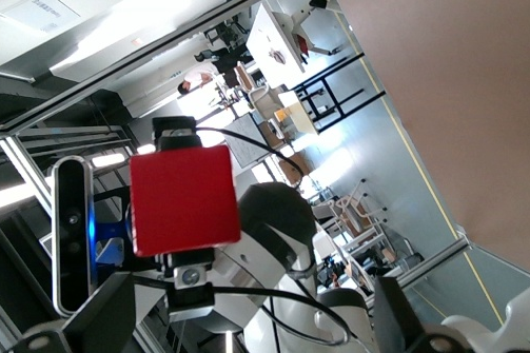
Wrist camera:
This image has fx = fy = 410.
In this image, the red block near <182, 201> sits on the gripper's left.
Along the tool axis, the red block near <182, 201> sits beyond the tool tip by 0.084 meters.
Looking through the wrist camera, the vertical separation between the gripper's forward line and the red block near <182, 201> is 0.011 meters up.
